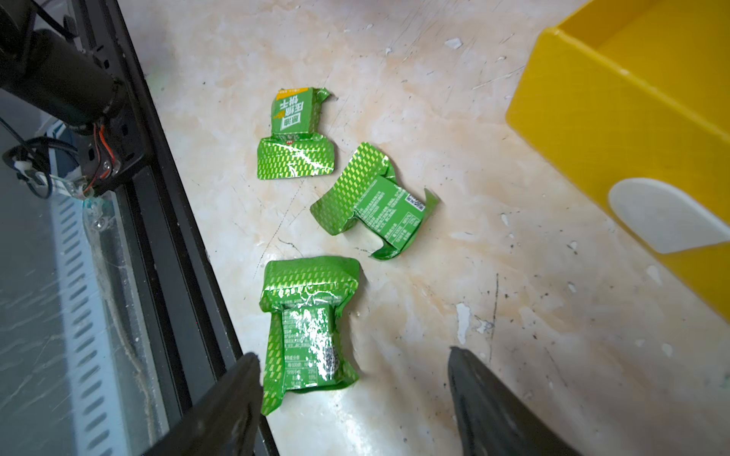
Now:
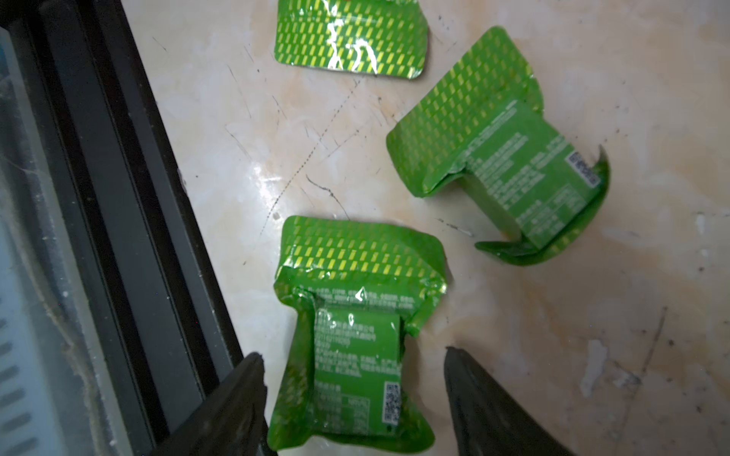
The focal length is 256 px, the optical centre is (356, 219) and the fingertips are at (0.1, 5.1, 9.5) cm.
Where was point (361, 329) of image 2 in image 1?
[309, 317]
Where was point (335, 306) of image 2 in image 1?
[295, 309]
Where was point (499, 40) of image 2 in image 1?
[367, 147]
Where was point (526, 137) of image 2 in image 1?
[383, 192]
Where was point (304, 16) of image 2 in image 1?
[270, 154]
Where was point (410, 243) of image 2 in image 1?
[336, 263]
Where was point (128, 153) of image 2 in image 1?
[177, 246]
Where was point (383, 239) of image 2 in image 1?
[320, 264]
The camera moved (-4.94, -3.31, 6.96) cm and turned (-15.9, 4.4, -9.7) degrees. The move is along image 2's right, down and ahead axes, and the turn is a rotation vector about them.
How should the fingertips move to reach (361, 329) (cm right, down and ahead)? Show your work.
Same point in image 1: (309, 317)
Lens distortion: small
Without the rotation = (309, 317) rotated by (15.9, -4.4, 9.7) degrees = (282, 233)
Disparity in y = 233 - 329 = -96 px
Pixels from centre = 233 - 219 = 14 px
Depth = (focal length × move down - pixels from centre × move ahead) / disparity = (256 × (-3.31) - 14 × 6.96) / (-96) = (-847.36 - 97.44) / (-96) = -944.8 / (-96) = 9.8 cm
Right of the camera ≈ 0.2 cm
Down from the camera ≈ 3.9 cm
From the fingertips = (right, down, depth) - fingertips = (0.2, 3.9, 9.8) - (0.1, 5.1, 9.5) = (0.1, -1.2, 0.3) cm
Between the fingers? maybe
